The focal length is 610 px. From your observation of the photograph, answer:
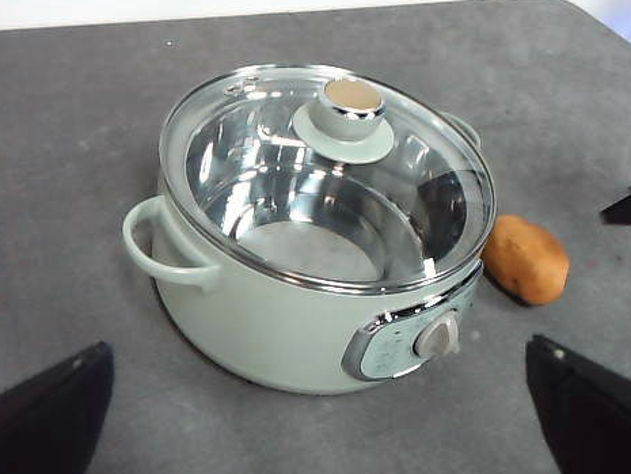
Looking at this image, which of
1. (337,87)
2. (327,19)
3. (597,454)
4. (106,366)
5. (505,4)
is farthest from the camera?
(505,4)

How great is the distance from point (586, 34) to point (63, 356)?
95.3 centimetres

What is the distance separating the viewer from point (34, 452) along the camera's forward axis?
0.101 m

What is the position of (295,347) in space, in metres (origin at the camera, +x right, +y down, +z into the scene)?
(-0.013, 0.070, 0.392)

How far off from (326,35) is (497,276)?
0.450m

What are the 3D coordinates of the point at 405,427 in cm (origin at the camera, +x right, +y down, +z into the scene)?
(6.6, 14.1, 45.8)

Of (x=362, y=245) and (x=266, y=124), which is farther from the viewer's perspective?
(x=362, y=245)

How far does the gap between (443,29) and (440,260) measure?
638 millimetres

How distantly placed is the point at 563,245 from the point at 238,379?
37.3 centimetres

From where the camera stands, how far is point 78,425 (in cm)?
11.4

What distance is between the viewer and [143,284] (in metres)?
0.503

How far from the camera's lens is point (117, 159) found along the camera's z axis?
1.968 ft

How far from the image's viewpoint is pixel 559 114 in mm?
818

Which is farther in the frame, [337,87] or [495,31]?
[495,31]

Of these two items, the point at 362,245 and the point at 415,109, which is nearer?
the point at 415,109

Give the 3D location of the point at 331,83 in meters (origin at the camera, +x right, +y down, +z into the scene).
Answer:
(0.011, -0.101, 0.403)

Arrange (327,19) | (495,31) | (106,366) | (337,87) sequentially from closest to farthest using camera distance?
(106,366), (337,87), (327,19), (495,31)

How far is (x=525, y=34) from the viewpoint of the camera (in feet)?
3.222

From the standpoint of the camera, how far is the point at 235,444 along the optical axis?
1.392 ft

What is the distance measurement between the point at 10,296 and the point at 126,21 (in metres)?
0.454

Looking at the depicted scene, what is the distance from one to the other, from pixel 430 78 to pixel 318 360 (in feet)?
1.773

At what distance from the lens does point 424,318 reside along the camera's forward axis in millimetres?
383

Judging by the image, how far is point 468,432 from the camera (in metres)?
0.464
